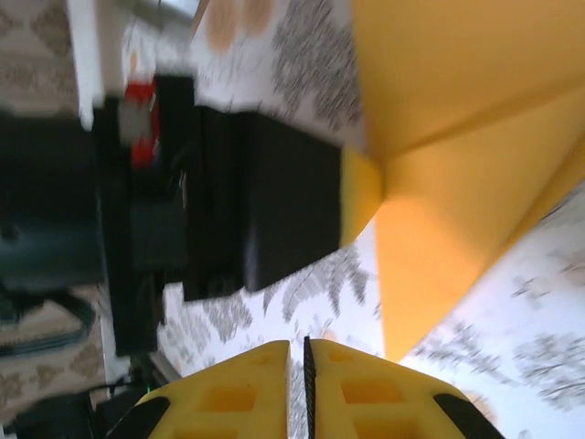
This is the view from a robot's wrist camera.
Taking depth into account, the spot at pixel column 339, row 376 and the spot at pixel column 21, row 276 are 0.091 m apart.
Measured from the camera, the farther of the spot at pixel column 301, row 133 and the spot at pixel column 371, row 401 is the spot at pixel column 301, row 133.
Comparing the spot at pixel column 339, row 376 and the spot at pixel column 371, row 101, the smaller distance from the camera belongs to the spot at pixel column 339, row 376.
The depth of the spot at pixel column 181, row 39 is 0.276 m.
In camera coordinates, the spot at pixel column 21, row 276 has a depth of 0.098 m.
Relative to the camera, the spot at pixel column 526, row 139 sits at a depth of 0.110 m.
